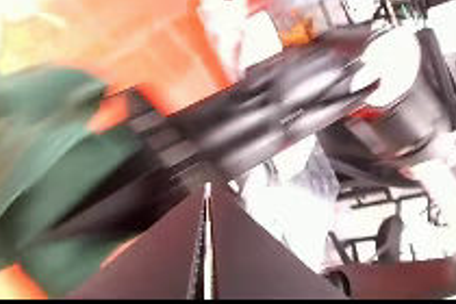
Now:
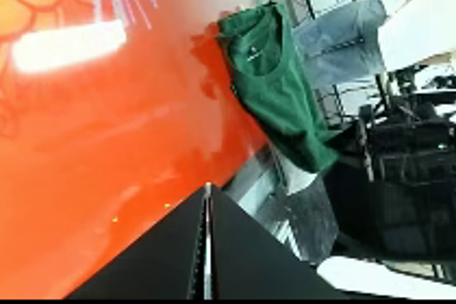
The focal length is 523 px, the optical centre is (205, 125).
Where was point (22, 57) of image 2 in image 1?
out of view
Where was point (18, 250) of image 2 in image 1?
out of view
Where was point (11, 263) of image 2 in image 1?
out of view
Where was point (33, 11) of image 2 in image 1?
out of view
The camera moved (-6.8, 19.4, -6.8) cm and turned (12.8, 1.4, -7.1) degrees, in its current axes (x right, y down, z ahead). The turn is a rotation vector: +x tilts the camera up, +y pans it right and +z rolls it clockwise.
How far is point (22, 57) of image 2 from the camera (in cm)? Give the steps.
Match in image 1: out of view, so can't triangulate
Depth by eye ≈ 47.0 cm
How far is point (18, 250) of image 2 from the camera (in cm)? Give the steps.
Match in image 1: out of view, so can't triangulate
Depth by eye ≈ 42.4 cm
